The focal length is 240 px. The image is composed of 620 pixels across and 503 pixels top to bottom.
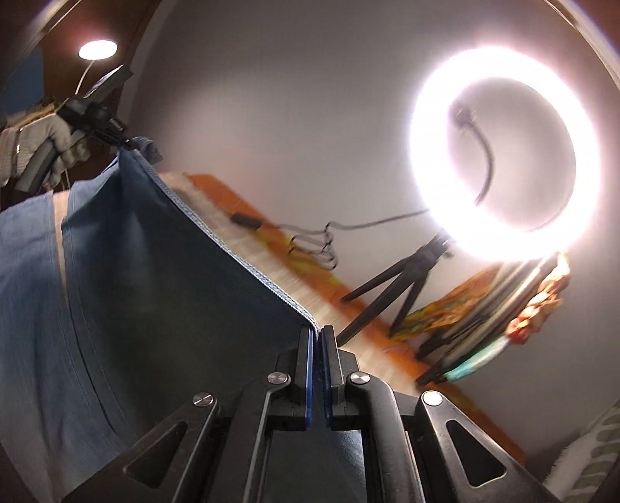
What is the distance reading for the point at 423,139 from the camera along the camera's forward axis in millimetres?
260

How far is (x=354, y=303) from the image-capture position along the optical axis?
0.40 meters

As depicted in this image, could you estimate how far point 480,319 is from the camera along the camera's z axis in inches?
11.67

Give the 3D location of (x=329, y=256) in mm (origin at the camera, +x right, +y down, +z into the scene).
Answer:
(31, -20, 431)

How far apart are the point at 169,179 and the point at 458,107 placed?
557 mm

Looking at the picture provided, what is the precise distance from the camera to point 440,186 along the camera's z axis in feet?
0.91

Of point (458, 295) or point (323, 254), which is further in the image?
point (323, 254)

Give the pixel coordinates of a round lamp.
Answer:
[98, 49]

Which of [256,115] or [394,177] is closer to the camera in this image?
[394,177]

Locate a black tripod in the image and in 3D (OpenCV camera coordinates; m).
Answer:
[395,290], at (0.111, 0.031, 0.302)

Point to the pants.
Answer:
(155,271)

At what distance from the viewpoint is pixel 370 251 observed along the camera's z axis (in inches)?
15.46

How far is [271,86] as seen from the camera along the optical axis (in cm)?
38.0

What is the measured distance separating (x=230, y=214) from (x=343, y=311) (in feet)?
0.91

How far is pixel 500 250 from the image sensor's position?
26.8 cm

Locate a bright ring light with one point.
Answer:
[500, 155]

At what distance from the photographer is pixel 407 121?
29.2cm

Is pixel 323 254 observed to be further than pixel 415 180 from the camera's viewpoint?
Yes

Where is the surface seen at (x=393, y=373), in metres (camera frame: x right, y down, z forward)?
(0.121, 0.157, 0.312)

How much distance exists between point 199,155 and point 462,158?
2.071ft

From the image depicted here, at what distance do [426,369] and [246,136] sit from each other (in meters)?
0.60
